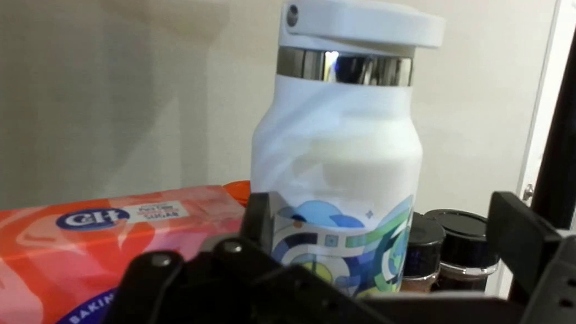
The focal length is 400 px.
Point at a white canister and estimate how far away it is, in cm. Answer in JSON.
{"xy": [336, 145], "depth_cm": 15.1}
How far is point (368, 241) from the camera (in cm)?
15.9
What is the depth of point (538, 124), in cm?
142.4
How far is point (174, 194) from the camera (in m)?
0.184
